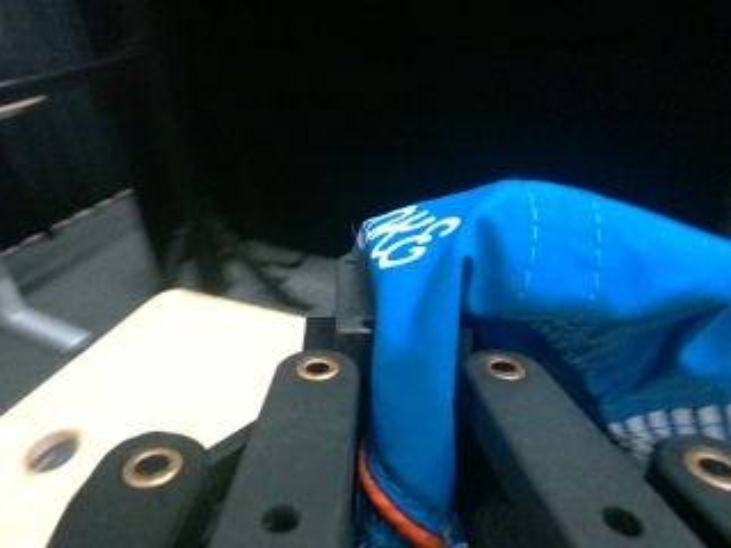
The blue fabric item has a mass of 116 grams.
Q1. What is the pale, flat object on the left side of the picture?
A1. It is a light-coloured board or tabletop with a round hole in it.

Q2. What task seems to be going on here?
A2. The gripper seems to be holding and lifting a piece of fabric.

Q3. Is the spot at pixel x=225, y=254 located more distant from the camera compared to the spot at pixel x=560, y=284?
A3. Yes

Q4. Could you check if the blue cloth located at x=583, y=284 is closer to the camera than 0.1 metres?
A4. Yes

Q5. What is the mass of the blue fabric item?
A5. 116 grams

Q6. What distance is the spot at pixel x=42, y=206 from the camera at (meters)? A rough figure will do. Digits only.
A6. 2.0

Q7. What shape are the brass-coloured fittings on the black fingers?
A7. Round rings

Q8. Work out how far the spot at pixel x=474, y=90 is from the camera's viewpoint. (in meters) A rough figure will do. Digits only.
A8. 1.2

